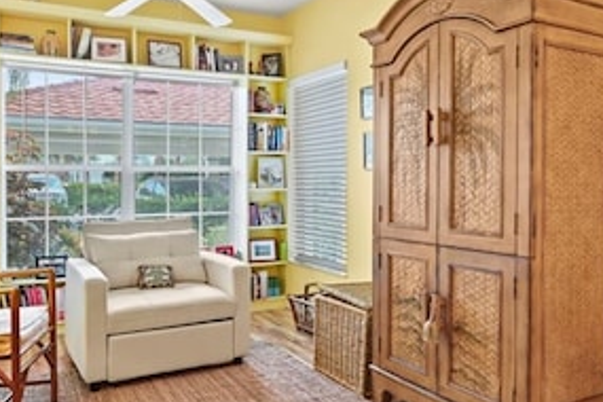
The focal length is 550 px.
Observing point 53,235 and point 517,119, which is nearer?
point 517,119

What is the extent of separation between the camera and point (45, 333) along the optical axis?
280 centimetres

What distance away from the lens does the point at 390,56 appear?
280 cm

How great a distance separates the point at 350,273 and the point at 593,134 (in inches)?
90.8

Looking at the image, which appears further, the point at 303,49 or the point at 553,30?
the point at 303,49

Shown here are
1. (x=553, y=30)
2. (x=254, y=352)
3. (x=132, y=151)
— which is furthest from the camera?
(x=132, y=151)

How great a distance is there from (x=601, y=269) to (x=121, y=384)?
8.39 ft

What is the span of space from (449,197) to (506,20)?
765 millimetres

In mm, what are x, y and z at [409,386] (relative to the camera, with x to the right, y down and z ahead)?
(517, 893, 2684)

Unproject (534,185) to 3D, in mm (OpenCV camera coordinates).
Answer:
(878, -61, 2116)

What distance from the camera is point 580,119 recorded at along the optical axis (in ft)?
7.47

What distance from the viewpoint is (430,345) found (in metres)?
2.56

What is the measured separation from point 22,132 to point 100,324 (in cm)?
199

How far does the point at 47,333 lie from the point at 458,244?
213cm

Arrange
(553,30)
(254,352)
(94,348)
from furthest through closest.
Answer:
(254,352), (94,348), (553,30)

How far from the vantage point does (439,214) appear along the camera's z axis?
2.51 metres

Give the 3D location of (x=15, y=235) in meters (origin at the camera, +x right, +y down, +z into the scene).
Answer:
(-2.21, 0.27, 4.21)

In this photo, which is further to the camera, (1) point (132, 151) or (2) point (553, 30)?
(1) point (132, 151)

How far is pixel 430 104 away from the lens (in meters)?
2.56

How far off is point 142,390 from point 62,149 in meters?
2.21

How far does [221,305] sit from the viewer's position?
3.43 meters

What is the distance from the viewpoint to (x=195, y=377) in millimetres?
3287

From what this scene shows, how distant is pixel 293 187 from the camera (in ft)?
16.6
